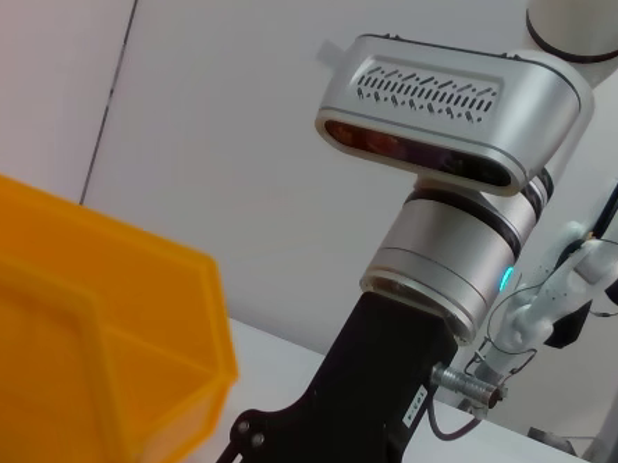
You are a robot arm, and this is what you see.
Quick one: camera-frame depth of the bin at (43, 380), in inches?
Around 14.3 in.
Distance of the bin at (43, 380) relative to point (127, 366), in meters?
It comes to 0.127 m.
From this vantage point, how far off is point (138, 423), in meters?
Estimated at 0.483 m.
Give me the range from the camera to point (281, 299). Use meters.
Roughly 0.824 m from the viewpoint.
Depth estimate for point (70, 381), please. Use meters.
0.360 m from the camera.
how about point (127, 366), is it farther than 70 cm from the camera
no
